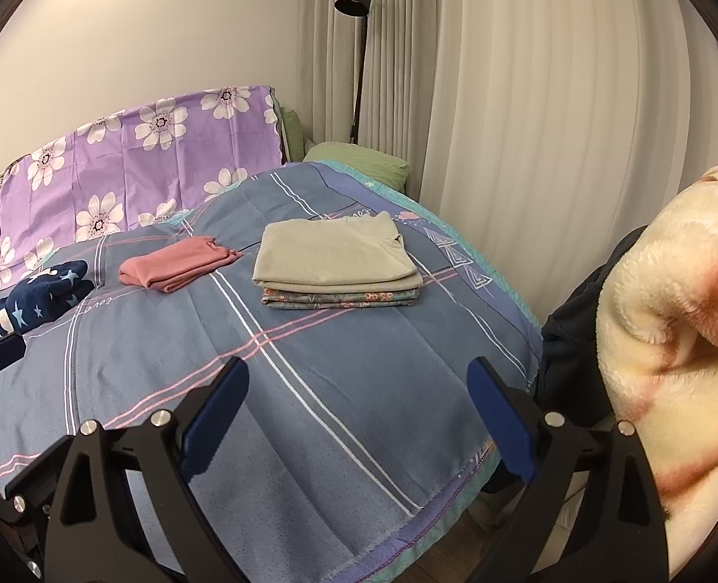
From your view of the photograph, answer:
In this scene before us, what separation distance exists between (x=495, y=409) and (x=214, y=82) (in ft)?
5.307

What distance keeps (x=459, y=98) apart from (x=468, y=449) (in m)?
1.011

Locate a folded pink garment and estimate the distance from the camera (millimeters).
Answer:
[177,264], 436 millimeters

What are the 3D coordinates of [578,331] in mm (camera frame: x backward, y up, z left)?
(-293, -55, -283)

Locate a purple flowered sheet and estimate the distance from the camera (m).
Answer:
(135, 153), 0.796 m

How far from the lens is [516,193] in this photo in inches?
31.92

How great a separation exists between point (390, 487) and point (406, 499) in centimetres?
1.9

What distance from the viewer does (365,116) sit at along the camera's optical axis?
3.563 ft

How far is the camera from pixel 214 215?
2.434ft

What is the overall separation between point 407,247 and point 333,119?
1024mm

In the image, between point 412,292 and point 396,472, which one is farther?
point 412,292

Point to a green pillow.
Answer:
[361,164]

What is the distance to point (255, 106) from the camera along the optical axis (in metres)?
1.071

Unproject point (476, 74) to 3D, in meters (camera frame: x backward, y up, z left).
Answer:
(-0.703, 0.719, -0.397)

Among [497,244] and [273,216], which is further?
[497,244]

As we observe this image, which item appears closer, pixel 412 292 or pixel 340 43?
pixel 412 292

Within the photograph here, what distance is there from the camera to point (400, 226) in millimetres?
636

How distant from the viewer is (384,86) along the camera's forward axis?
3.074ft

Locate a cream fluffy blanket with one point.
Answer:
(661, 337)

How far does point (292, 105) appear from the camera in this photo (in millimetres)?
1387

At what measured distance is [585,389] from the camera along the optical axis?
0.832 ft
